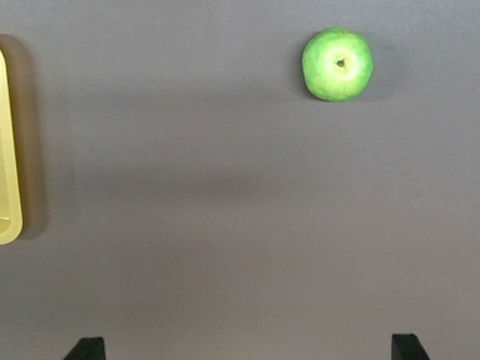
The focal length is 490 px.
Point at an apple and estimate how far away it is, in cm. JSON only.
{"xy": [337, 59], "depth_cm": 49.6}
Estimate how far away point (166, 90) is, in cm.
58.1
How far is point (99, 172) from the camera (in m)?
0.61
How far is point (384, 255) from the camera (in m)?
0.62
